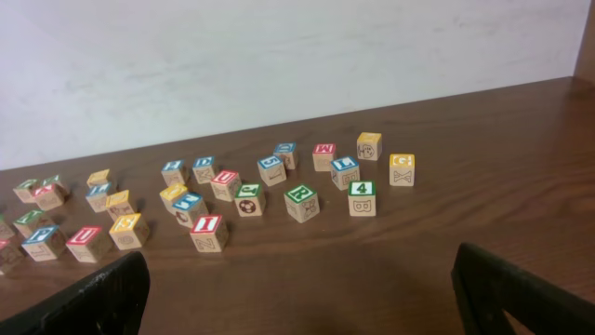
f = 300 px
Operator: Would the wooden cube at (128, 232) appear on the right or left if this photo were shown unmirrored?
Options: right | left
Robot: left
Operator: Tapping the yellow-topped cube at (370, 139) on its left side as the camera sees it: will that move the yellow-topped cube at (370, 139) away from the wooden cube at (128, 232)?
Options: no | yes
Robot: yes
